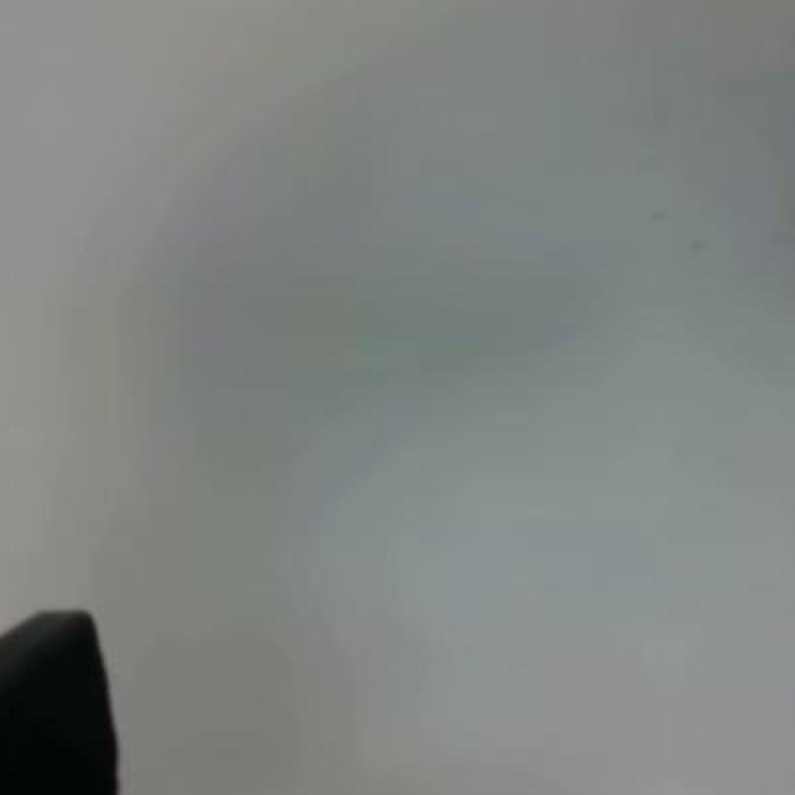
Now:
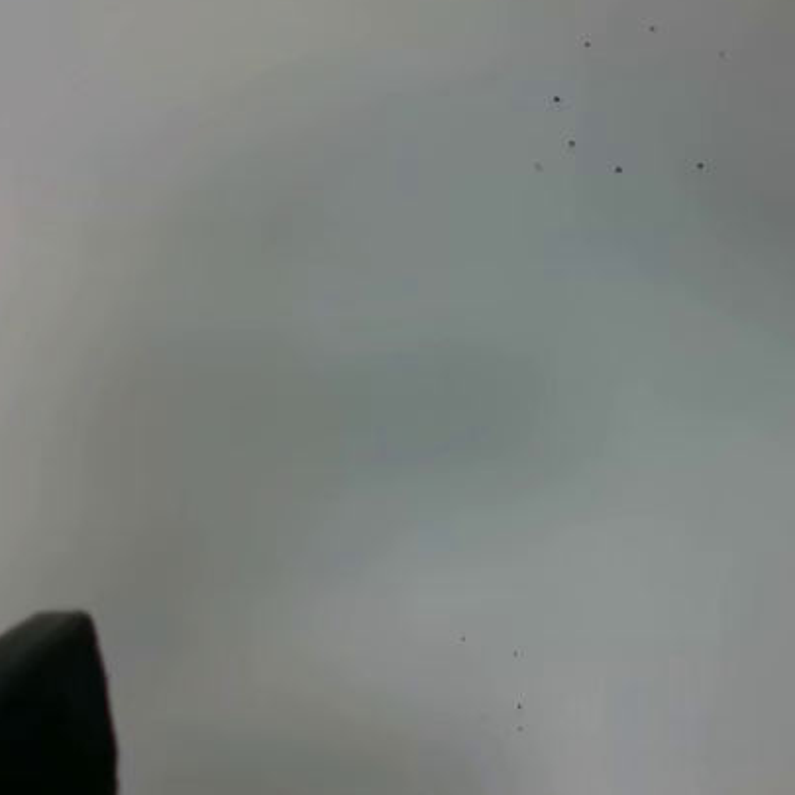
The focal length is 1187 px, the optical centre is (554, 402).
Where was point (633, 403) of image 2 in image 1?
[712, 528]
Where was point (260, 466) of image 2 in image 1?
[347, 600]
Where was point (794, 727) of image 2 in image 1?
out of view
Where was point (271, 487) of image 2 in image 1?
[359, 623]
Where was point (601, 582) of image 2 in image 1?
[685, 720]
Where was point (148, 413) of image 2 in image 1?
[238, 546]
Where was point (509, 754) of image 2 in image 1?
out of view
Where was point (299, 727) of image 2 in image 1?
out of view
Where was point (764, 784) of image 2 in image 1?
out of view
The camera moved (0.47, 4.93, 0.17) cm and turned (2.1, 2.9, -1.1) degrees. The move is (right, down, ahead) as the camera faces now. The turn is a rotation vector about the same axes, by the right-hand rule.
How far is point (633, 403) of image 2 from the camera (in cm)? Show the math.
Same point in image 1: (712, 528)
Lens distortion: small
Without the rotation = (712, 528) rotated by (-2.1, -2.9, 1.1) degrees = (649, 574)
Shift in y = 574 - 403 = 171 px
Pixels from centre = 574 - 402 = 172 px
Depth = (focal length · move down - pixels from centre · move ahead) / shift = (1187 · 4.93 - 172 · 0.17) / 171 = (5851.91 - 29.24) / 171 = 5822.67 / 171 = 34.1 cm
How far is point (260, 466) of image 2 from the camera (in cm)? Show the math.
Same point in image 1: (347, 600)
Lens distortion: small
Without the rotation = (347, 600) rotated by (-2.1, -2.9, 1.1) degrees = (279, 643)
Shift in y = 643 - 466 = 177 px
Pixels from centre = 643 - 402 = 241 px
Depth = (focal length · move down - pixels from centre · move ahead) / shift = (1187 · 4.93 - 241 · 0.17) / 177 = (5851.91 - 40.97) / 177 = 5810.94 / 177 = 32.8 cm
